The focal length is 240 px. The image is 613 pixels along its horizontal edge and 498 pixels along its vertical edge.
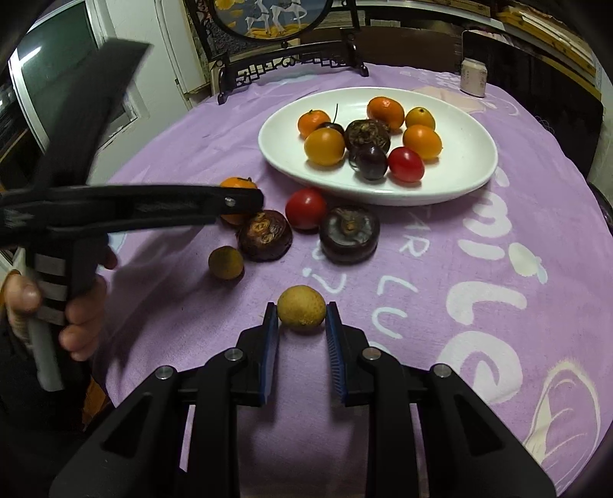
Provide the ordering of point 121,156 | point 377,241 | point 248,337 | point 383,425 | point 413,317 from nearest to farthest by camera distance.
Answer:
1. point 383,425
2. point 248,337
3. point 413,317
4. point 377,241
5. point 121,156

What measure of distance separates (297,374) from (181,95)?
1.650 metres

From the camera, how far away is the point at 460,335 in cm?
11.1

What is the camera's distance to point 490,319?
0.359ft

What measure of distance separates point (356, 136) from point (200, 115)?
45.8 centimetres

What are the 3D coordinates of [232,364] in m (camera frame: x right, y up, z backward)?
(-0.024, -0.039, -0.070)

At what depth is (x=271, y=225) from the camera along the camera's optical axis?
0.533 feet

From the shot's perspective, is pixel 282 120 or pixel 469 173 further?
pixel 282 120

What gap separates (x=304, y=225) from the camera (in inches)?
6.53

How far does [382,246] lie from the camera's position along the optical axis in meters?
0.158

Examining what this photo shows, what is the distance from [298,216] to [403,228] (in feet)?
0.255

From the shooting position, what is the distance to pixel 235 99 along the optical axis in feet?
1.593

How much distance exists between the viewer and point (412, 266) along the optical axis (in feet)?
0.475

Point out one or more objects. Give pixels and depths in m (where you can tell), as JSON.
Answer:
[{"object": "plate", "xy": [459, 184]}, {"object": "tomato", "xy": [305, 208], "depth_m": 0.160}, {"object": "desk", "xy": [478, 249], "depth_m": 0.139}, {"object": "small yellow fruit", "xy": [301, 306], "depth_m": 0.111}]

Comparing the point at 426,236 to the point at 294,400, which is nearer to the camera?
the point at 294,400

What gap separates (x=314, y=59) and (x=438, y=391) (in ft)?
2.276

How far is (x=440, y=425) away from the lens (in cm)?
4.4

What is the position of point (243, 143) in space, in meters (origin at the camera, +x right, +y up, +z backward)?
(-0.080, 0.142, -0.285)
